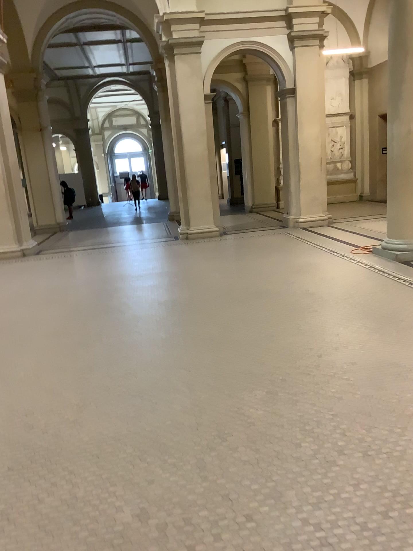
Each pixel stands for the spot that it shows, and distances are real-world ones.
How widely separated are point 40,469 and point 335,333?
2655 mm

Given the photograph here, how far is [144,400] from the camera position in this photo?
3180 mm

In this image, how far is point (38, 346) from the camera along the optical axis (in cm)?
435

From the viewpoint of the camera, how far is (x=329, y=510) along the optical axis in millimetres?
2064

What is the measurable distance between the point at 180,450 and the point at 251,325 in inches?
80.7

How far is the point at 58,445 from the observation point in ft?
8.98

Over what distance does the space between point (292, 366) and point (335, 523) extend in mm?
1583

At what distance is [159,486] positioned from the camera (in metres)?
2.30

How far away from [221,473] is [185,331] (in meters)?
2.17

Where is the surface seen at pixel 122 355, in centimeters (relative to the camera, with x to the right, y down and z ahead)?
(-72, 75, 400)

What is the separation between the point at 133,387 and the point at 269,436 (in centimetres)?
117

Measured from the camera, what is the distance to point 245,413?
2896 mm

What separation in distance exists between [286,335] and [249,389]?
105 centimetres

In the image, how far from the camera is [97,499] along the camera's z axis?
2.25 metres

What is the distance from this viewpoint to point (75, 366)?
385 cm

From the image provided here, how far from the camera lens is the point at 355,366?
3453mm

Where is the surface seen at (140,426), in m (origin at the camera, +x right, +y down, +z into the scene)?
(-0.41, 0.98, 2.86)

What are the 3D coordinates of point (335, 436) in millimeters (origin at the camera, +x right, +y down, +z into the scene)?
(736, 947, 2594)
